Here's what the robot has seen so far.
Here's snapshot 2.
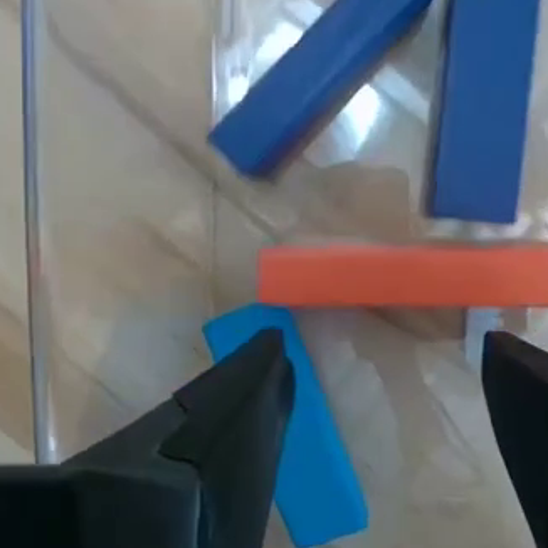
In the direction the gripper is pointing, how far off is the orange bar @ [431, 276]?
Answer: 0.031 m
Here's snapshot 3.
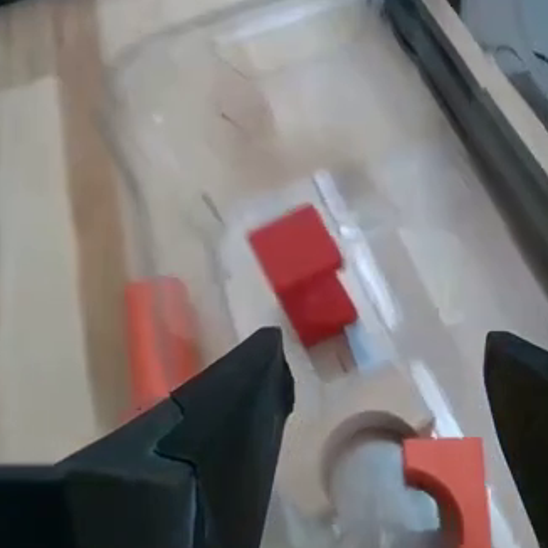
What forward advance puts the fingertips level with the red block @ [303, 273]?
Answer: 0.096 m
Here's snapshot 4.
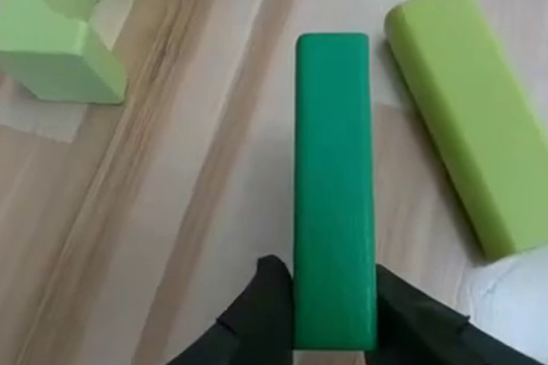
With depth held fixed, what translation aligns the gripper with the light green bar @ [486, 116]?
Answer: right 0.042 m, up 0.032 m
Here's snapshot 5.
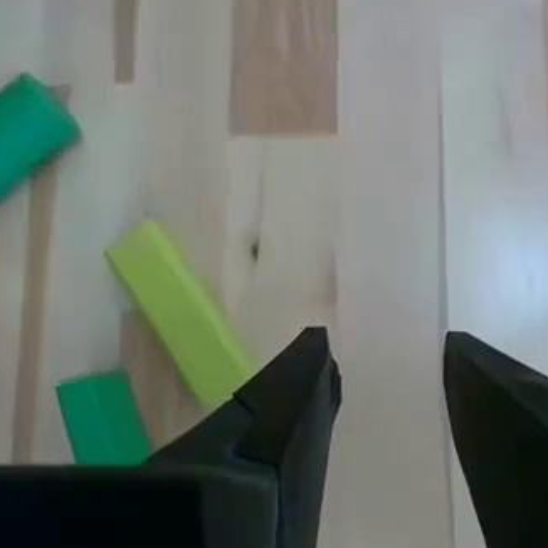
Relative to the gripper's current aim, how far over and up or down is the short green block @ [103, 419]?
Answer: left 0.093 m, down 0.064 m
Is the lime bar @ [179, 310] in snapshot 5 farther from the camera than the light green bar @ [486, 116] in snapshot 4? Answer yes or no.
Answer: yes
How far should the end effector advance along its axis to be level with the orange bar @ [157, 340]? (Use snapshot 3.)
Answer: 0.117 m
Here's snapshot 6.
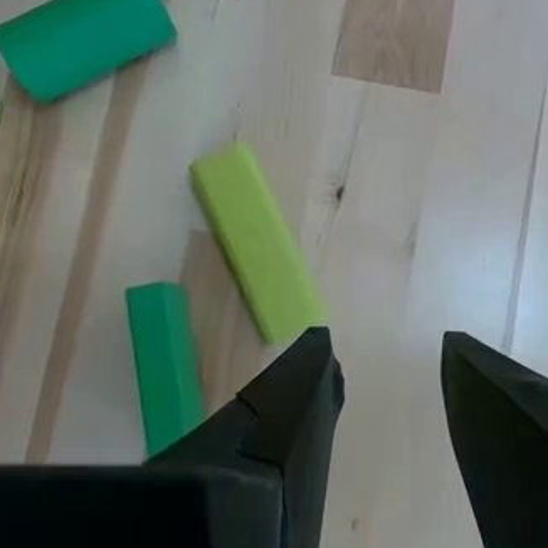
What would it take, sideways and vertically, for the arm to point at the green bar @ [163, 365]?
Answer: left 0.069 m, down 0.041 m
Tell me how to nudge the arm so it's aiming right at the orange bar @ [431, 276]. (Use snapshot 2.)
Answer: right 0.013 m, up 0.004 m
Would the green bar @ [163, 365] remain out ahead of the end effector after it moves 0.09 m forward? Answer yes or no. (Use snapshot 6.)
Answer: no
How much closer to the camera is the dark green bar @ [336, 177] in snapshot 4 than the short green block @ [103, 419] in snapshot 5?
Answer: 0.104 m
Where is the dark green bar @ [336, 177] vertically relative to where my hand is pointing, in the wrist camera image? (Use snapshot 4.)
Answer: up 0.029 m
